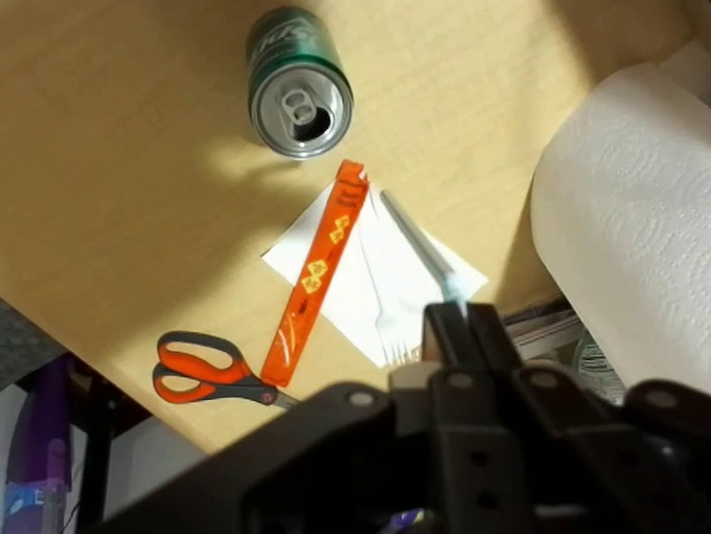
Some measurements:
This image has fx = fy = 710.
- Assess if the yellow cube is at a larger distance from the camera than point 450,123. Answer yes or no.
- I can't spot any yellow cube.
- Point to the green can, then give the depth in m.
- 299,71, 0.368 m
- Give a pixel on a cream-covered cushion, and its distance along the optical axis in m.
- I don't see any cream-covered cushion in this image.
